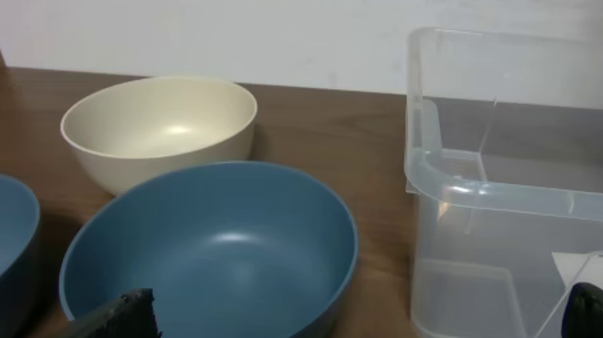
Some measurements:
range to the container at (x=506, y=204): 18.7 centimeters
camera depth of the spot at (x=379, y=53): 55.4 centimeters
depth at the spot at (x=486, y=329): 25.2 centimeters
